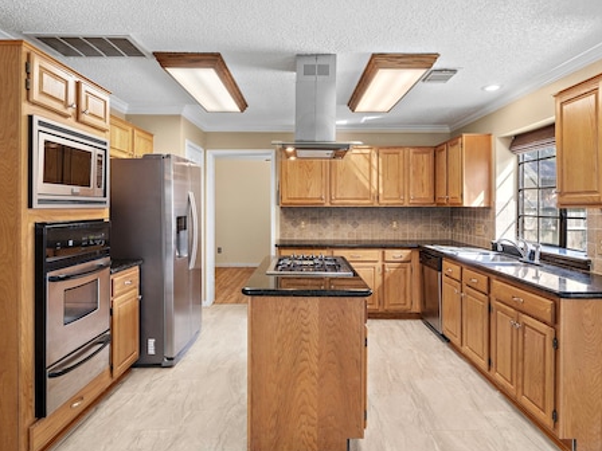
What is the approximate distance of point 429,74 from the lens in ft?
10.9

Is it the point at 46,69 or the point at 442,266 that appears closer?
the point at 46,69

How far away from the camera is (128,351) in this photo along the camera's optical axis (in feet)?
10.7

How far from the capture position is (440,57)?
9.56ft

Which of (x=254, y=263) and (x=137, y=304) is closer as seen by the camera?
(x=137, y=304)

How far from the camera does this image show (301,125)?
121 inches

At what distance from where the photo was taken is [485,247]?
4540 millimetres

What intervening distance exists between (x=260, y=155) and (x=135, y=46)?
10.1ft

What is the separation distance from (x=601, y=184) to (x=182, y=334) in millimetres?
3347

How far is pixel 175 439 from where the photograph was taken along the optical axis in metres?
2.47

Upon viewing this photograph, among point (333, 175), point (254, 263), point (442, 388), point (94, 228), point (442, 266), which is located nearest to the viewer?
point (94, 228)

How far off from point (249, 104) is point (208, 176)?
157 centimetres

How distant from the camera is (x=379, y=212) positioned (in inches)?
222

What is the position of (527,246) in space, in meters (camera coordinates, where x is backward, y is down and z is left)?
(-3.46, 0.17, -1.92)

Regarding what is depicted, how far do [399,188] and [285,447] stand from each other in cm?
372

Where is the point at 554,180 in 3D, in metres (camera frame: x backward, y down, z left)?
(-3.64, -0.41, -2.28)

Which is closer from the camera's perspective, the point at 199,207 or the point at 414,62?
the point at 414,62

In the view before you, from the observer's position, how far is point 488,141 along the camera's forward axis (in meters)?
4.34

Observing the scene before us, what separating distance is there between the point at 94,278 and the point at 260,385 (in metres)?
1.25

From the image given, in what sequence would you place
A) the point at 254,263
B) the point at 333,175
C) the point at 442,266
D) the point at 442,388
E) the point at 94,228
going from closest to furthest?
1. the point at 94,228
2. the point at 442,388
3. the point at 442,266
4. the point at 333,175
5. the point at 254,263

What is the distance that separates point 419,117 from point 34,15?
404 centimetres

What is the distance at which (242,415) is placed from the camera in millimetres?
2737

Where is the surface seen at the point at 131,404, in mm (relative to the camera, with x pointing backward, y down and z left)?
(-2901, 1242, 1182)
